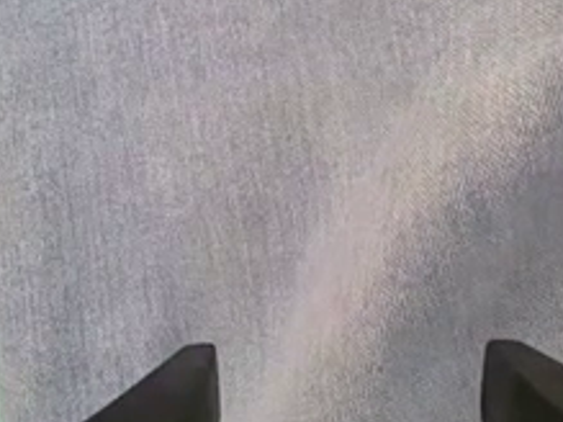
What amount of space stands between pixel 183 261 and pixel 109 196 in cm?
3.0

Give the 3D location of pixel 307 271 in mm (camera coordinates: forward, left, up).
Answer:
(210, -6, -15)

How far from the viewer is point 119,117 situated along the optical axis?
238mm

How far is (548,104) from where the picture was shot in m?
0.197

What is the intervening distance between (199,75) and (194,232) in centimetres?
4.4

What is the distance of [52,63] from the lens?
0.250m

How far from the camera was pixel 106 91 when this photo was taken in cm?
24.1

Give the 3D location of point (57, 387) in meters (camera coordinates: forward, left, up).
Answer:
(0.228, 0.062, -0.049)

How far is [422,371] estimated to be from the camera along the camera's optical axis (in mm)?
194

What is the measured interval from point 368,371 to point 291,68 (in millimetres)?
82

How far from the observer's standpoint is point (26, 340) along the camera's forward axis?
0.234 meters

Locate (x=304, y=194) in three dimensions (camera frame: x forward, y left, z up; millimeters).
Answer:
(215, -6, 4)

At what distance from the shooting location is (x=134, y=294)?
22.5 centimetres

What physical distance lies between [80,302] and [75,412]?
1.20 inches

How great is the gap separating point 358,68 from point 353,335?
0.069 metres

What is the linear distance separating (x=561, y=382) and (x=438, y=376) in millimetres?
105

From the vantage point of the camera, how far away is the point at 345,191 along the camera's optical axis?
0.211 metres

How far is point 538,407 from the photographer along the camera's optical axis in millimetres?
87
